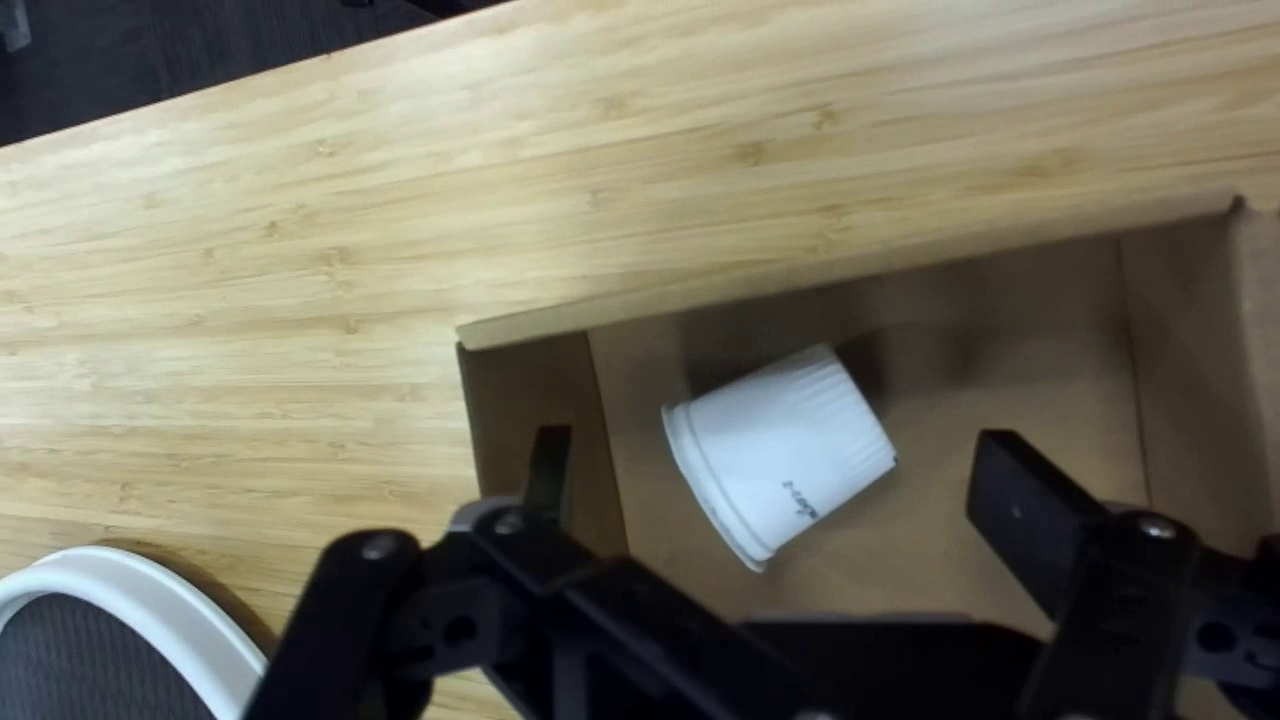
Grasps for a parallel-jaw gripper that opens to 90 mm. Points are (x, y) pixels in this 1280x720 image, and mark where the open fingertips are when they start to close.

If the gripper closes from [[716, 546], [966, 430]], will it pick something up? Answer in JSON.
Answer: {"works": true}

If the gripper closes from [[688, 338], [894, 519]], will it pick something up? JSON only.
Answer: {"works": false, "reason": "blocked"}

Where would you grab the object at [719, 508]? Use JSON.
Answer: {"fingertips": [[671, 483], [960, 400]]}

